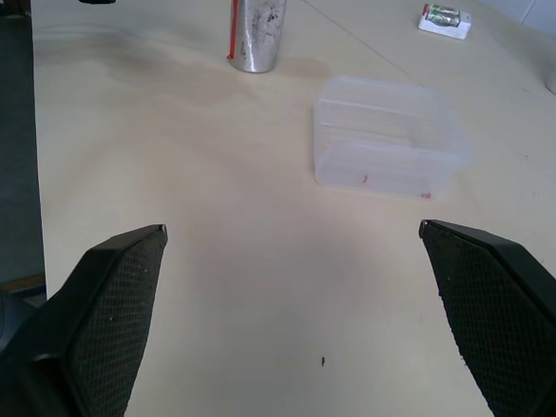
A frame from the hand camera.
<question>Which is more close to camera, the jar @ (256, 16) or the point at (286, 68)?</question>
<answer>the jar @ (256, 16)</answer>
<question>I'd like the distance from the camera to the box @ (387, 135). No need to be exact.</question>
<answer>about 34 cm</answer>
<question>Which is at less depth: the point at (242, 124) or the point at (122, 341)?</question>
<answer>the point at (122, 341)</answer>
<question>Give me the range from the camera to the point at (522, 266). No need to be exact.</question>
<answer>about 7 cm</answer>
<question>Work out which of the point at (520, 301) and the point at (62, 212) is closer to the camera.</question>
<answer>the point at (520, 301)</answer>
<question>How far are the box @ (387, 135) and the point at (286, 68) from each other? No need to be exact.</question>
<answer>about 14 cm</answer>
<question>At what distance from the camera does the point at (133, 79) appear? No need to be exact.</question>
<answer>about 36 cm</answer>
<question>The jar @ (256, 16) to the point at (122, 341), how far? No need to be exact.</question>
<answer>about 34 cm</answer>
